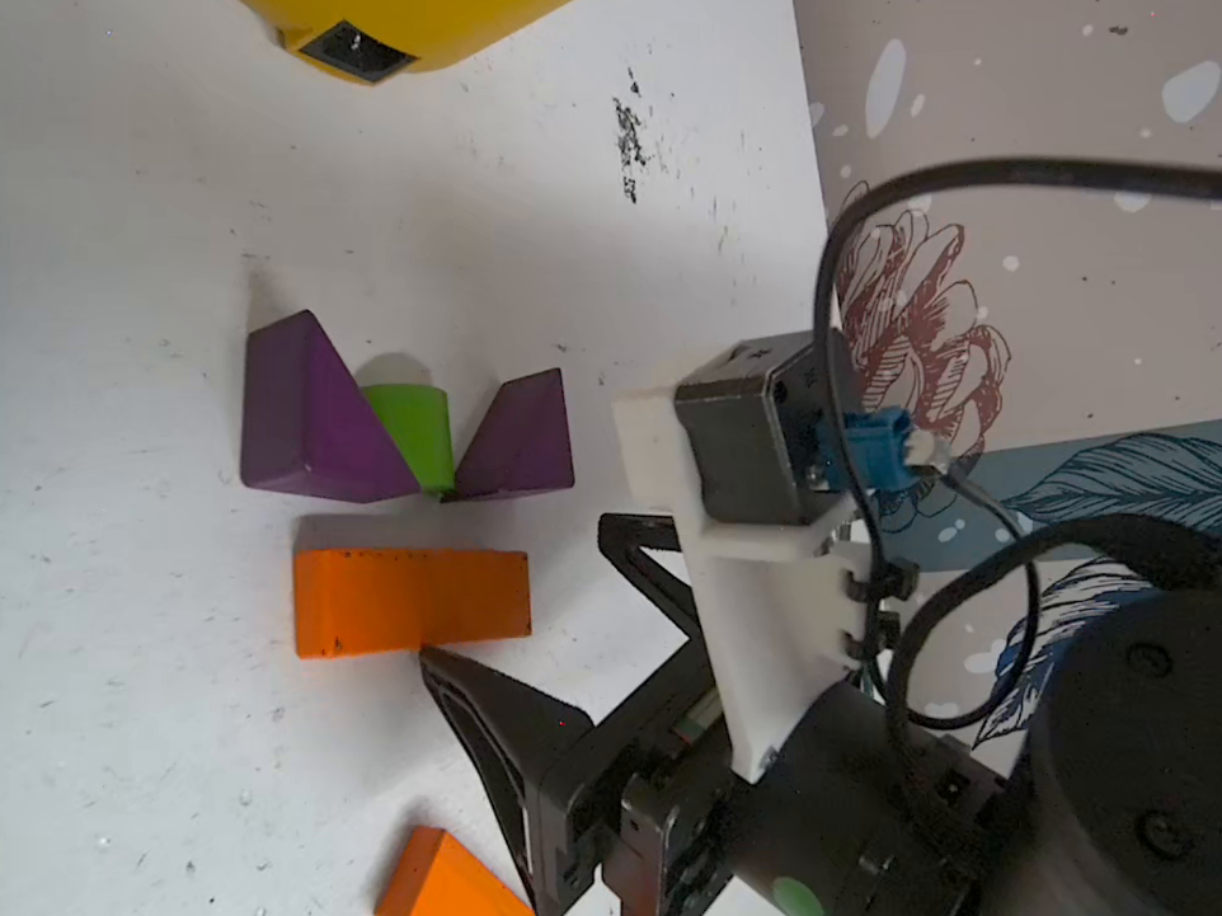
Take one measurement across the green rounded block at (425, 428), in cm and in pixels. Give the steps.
True size ≈ 3.3 cm
Opposite edges: (397, 383), (455, 476)
Size in pixels = sqrt((455 - 397)^2 + (476 - 383)^2) = 110 px
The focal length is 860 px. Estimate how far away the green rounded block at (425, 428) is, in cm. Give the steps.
Distance = focal length * true size / size in pixels = 860 * 3.3 / 110 = 25.8 cm
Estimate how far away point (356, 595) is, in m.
0.25
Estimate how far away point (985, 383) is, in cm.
66.3
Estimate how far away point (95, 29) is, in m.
0.22
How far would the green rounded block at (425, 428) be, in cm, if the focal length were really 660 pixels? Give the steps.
Distance = focal length * true size / size in pixels = 660 * 3.3 / 110 = 19.8 cm
